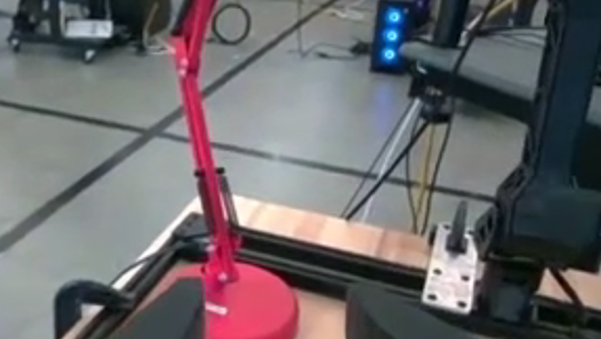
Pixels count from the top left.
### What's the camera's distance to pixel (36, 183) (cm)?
Somewhere near 269.6 centimeters.

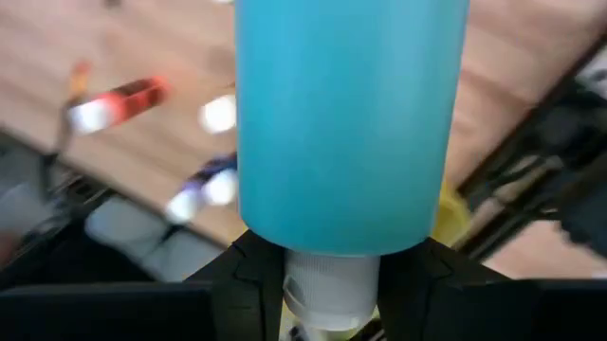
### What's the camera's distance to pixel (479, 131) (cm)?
Somewhere near 29.4 centimeters.

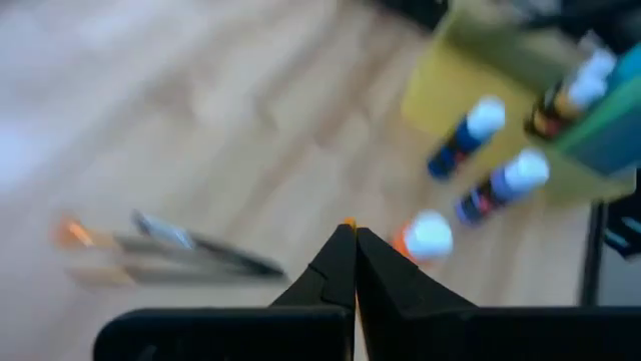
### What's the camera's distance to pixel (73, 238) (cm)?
Somewhere near 26.3 centimeters.

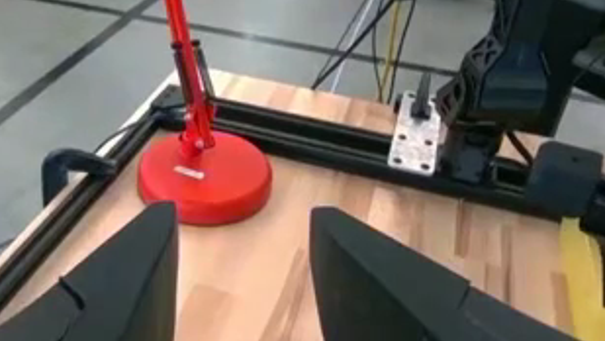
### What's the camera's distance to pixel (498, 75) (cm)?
Somewhere near 64.2 centimeters.

